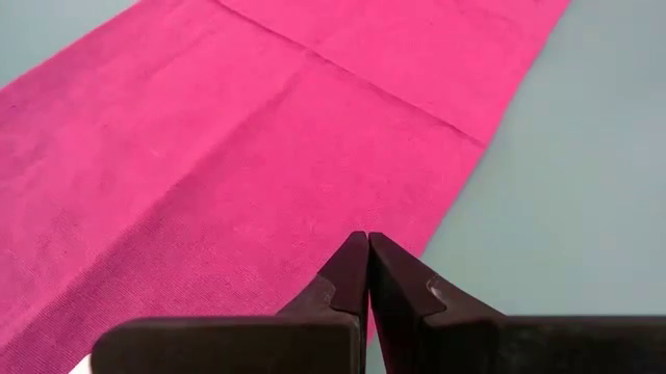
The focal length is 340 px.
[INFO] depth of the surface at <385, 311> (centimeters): 8.4
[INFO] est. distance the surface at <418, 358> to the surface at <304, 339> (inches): 1.4
